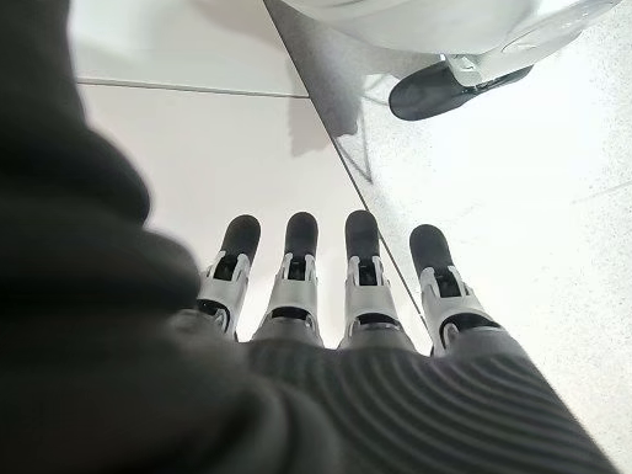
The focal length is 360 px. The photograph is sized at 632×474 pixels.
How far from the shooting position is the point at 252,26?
0.423m

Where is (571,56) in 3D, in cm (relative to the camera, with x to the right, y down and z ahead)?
(33.5, -23.8, 48.7)

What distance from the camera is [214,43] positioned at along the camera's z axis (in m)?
0.320

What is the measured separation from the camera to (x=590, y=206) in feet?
1.719

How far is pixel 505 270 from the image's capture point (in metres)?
0.563

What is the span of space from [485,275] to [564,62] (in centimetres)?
30.9

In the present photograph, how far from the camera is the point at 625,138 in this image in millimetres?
495

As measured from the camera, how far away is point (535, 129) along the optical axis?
20.42 inches

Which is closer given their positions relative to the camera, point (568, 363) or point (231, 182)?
point (231, 182)

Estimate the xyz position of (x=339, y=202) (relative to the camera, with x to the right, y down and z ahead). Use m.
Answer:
(0.030, -0.043, 0.454)

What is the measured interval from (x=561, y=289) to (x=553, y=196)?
0.139m

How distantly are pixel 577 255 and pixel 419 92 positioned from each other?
1.067 feet

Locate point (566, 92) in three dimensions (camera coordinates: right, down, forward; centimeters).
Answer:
(33.6, -19.4, 49.9)

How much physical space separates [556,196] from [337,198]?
1.069 feet

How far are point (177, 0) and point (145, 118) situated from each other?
0.483ft

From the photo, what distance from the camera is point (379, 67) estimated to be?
0.542 metres

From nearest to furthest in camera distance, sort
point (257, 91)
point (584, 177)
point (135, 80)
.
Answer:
point (135, 80) → point (257, 91) → point (584, 177)

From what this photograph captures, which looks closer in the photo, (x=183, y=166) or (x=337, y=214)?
(x=183, y=166)

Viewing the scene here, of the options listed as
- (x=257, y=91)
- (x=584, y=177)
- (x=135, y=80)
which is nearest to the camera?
(x=135, y=80)

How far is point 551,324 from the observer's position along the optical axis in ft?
1.845

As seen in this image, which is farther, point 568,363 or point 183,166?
point 568,363

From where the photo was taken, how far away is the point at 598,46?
1.556ft

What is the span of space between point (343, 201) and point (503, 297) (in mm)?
304
